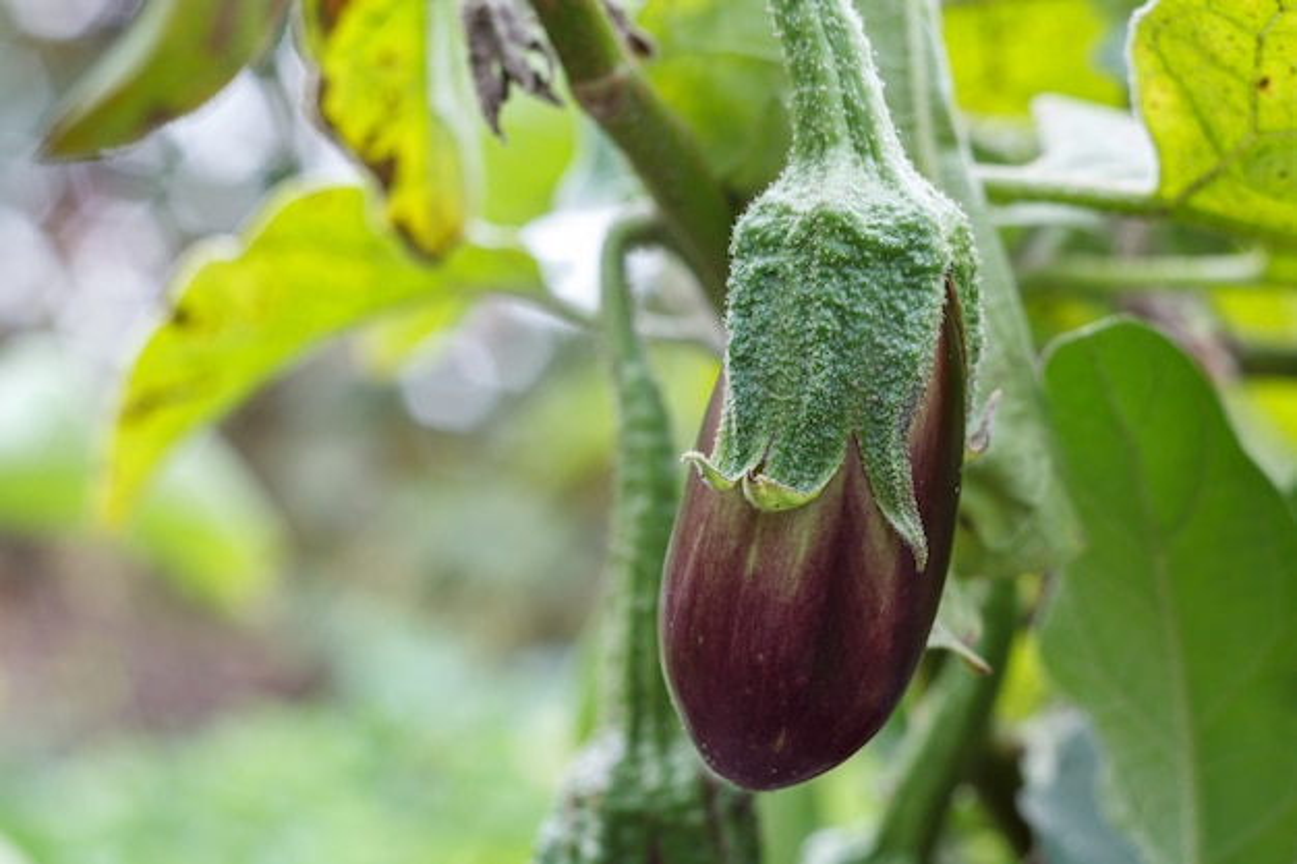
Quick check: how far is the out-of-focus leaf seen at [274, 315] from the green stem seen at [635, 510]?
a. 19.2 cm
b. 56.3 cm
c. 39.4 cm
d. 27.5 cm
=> a
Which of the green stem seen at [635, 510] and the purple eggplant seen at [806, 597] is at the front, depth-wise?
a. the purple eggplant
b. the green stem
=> a
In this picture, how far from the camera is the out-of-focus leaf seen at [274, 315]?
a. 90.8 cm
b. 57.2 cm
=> b
